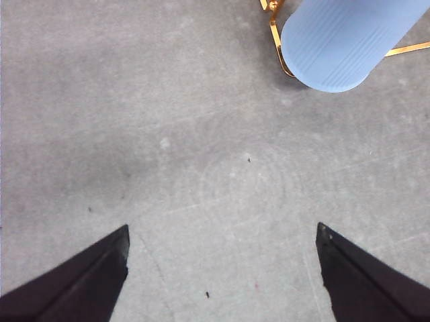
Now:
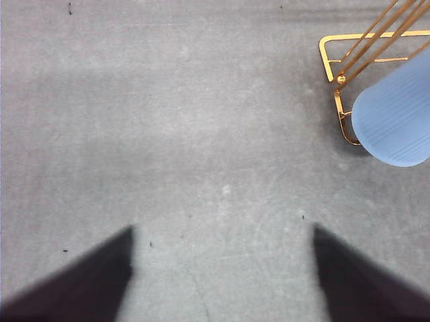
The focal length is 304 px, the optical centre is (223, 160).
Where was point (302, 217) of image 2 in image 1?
[248, 159]
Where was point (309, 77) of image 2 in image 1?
[242, 8]
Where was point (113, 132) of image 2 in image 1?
[30, 96]
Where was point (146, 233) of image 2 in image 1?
[83, 198]
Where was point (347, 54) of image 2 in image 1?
out of view
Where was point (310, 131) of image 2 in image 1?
[249, 69]
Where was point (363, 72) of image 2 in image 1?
out of view
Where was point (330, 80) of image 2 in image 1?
[264, 8]
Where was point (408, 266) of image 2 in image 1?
[360, 194]
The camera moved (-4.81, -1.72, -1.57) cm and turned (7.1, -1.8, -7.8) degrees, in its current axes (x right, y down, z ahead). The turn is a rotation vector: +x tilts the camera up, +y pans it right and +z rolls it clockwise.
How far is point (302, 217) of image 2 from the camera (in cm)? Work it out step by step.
Same point in image 1: (248, 159)
Lens distortion: small
Corrected for the turn = (248, 159) rotated by (-7.1, 1.8, 7.8) degrees = (255, 201)
Disparity in x = 255 - 302 = -47 px
Pixels from centre = 255 - 223 = 32 px
Depth = (focal length · move right - pixels from centre · move ahead) / disparity = (304 · (-4.81) - 32 · (-1.57)) / (-47) = (-1462.24 - (-50.24)) / (-47) = -1412 / (-47) = 30.0 cm
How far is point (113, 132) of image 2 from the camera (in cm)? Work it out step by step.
Same point in image 1: (30, 96)
Lens distortion: small
Corrected for the turn = (30, 96) rotated by (-7.1, 1.8, 7.8) degrees = (55, 111)
Disparity in x = 55 - 113 = -58 px
Pixels from centre = 55 - 223 = -168 px
Depth = (focal length · move right - pixels from centre · move ahead) / disparity = (304 · (-4.81) - (-168) · (-1.57)) / (-58) = (-1462.24 - 263.76) / (-58) = -1726 / (-58) = 29.8 cm
